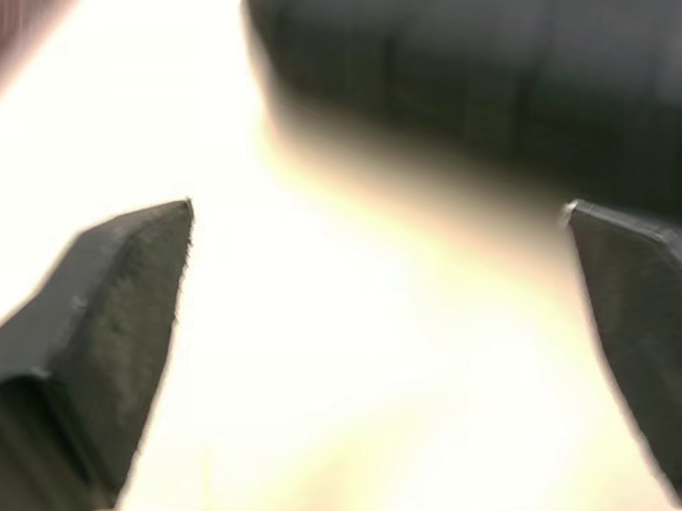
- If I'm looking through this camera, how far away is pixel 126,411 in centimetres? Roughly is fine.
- around 7 centimeters
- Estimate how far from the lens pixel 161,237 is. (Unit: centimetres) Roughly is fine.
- around 8 centimeters
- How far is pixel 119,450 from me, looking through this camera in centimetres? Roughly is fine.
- around 7 centimeters
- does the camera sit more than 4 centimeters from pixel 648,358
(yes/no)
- yes
